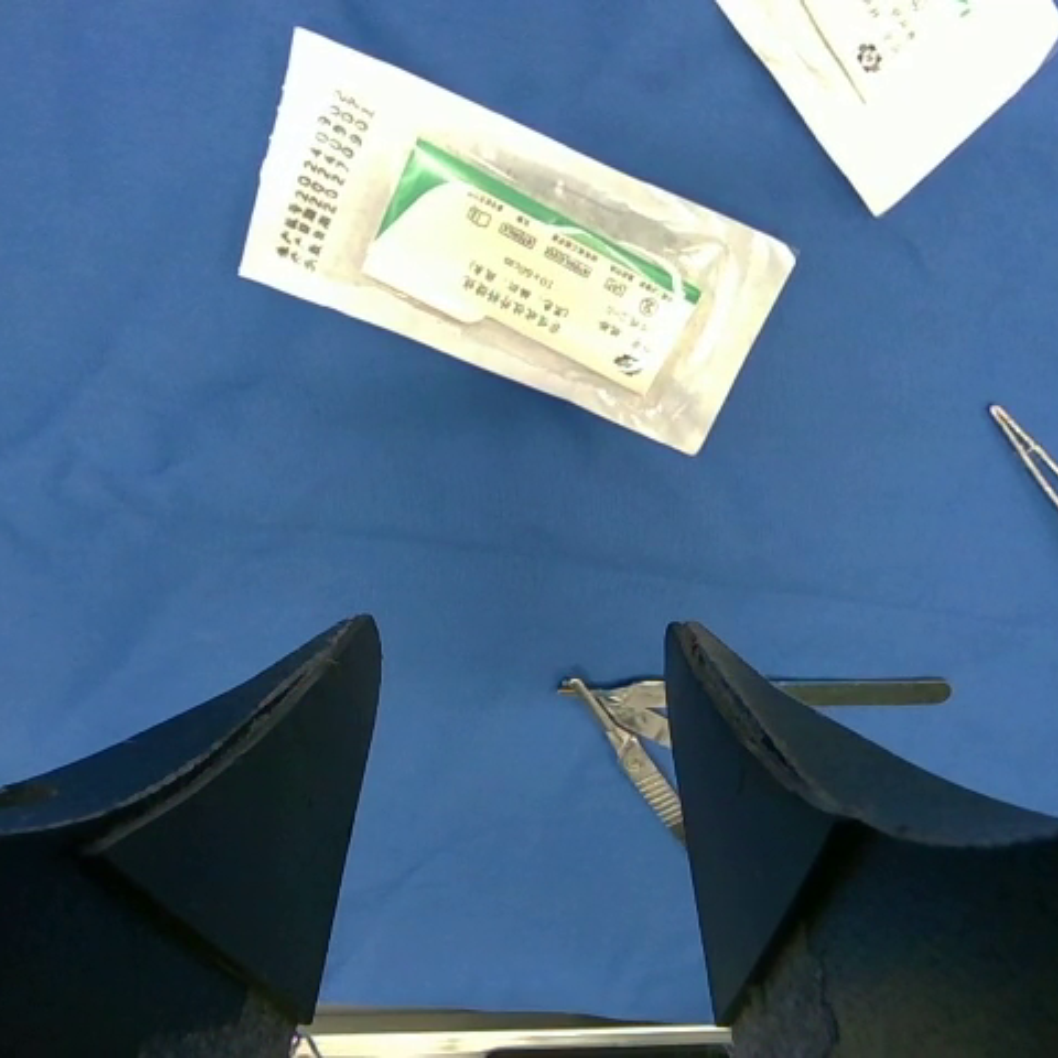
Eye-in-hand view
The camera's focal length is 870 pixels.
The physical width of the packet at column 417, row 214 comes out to 2.3 in.
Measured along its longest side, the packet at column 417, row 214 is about 5.1 in.
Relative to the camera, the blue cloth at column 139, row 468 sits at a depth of 9.4 in.
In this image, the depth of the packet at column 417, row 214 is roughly 8.4 in.
